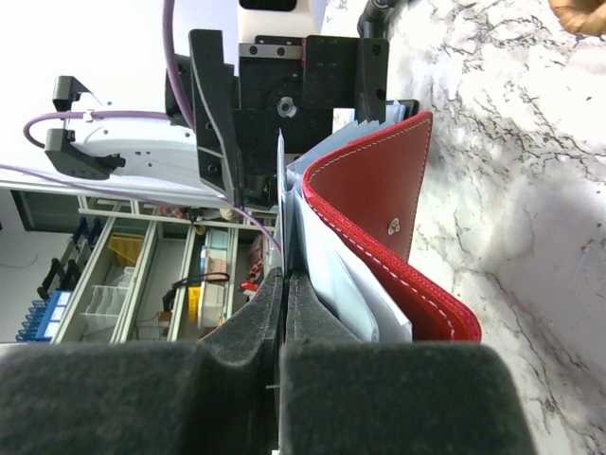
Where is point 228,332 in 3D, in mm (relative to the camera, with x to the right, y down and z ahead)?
(-18, 23, 85)

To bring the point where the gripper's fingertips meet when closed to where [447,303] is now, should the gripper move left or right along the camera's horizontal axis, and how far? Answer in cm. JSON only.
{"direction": "right", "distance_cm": 3.3}

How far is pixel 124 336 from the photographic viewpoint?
7.288 feet

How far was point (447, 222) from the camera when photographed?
0.834 ft

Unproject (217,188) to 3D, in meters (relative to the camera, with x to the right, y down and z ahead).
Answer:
(-0.059, -0.028, 0.246)

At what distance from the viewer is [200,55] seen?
9.21 inches

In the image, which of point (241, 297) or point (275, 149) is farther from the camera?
point (241, 297)

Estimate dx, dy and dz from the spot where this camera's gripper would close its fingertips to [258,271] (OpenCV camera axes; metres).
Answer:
(-0.383, 0.321, 2.919)

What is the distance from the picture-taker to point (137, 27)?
736mm

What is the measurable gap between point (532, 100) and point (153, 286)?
8.945 ft

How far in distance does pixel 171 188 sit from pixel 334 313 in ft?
2.898

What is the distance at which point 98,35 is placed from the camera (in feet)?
2.408

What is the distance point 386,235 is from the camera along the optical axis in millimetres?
162

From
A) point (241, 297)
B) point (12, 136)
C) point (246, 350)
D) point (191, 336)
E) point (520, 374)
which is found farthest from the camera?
point (241, 297)

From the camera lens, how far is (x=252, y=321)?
92 mm

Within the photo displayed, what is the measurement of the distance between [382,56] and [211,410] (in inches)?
10.69

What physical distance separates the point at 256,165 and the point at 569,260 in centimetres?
20.9

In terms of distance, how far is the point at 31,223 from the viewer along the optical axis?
2.760 metres

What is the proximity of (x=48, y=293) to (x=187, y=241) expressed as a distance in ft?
3.185

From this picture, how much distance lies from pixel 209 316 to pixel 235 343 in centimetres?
256.8

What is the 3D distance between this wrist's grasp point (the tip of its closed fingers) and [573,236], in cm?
12.3

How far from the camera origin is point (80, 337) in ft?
7.624

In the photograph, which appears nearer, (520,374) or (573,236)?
(573,236)

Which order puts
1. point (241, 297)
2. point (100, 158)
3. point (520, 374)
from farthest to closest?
point (241, 297) → point (100, 158) → point (520, 374)

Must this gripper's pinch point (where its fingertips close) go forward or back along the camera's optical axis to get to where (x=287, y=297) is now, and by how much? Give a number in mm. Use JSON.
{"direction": "back", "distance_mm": 35}

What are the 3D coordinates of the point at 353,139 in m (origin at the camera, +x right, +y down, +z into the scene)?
(0.019, -0.037, 0.153)

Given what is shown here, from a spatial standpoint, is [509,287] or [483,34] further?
[483,34]
